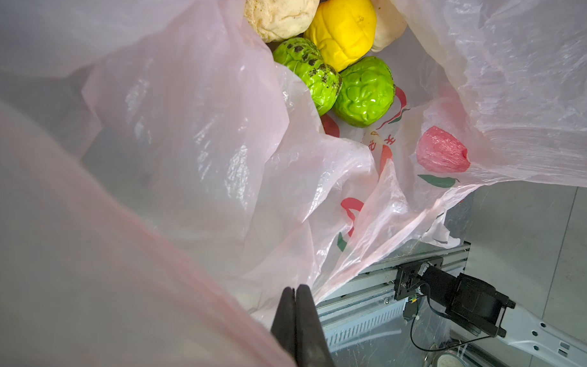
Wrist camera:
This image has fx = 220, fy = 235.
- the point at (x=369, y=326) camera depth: 42.3 centimetres
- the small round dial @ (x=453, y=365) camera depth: 60.0 centimetres
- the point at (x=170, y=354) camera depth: 7.0 centimetres
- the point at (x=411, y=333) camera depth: 53.6 centimetres
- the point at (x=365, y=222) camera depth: 13.7 centimetres
